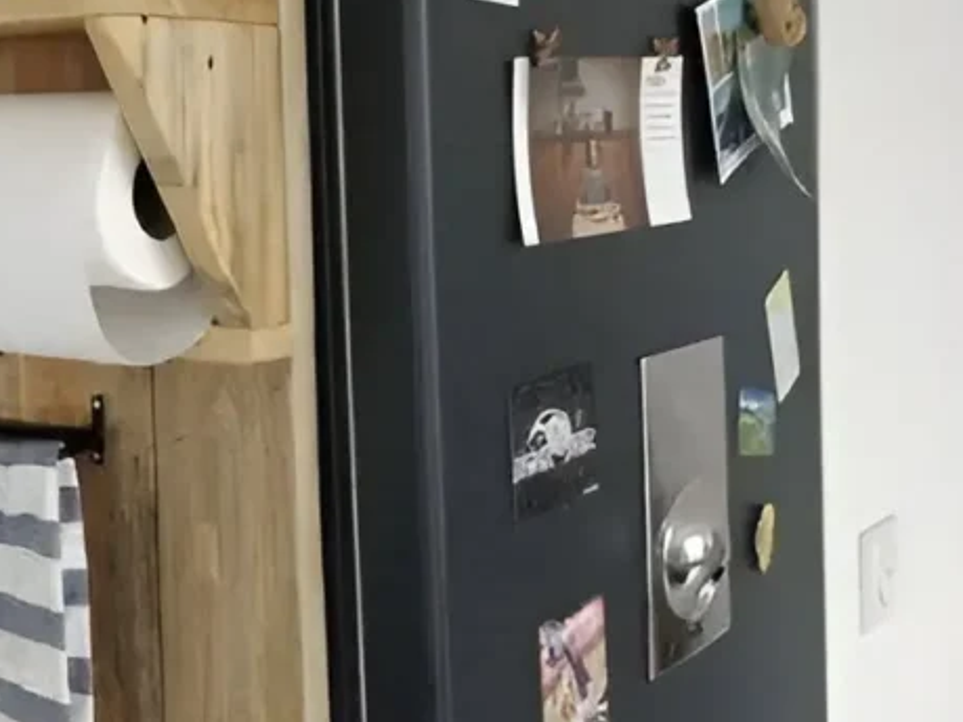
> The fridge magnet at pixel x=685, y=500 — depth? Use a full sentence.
Seen from the camera, the fridge magnet at pixel x=685, y=500 lies at a depth of 146 centimeters.
